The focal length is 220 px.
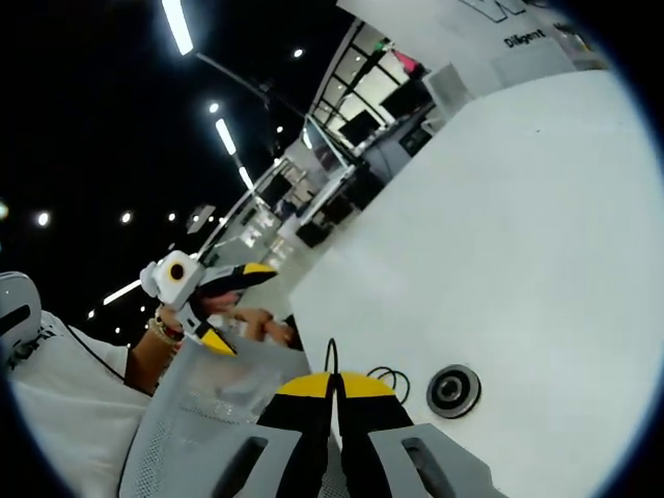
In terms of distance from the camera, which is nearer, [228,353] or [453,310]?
[453,310]

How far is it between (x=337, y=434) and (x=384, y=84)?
3780 millimetres

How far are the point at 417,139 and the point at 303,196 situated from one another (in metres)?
3.010

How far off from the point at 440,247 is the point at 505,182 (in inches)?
6.05

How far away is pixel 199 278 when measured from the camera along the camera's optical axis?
0.283 meters

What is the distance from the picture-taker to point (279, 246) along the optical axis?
504.3cm

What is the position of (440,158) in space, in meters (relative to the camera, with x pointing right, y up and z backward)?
(0.279, 0.279, -0.485)

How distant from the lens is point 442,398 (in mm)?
123

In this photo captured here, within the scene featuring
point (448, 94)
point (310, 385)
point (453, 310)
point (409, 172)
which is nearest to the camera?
point (310, 385)

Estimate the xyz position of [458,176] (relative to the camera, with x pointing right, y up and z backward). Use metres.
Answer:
(0.240, 0.170, -0.356)

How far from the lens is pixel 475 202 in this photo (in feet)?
0.888

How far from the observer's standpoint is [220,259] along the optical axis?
16.363 ft

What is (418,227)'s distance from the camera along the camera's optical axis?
1.149 feet

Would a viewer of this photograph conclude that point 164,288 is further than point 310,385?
Yes

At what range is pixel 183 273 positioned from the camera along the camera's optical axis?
0.832 feet

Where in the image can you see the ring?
[332, 357]

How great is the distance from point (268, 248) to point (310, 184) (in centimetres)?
184.0

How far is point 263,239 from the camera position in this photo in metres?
5.069
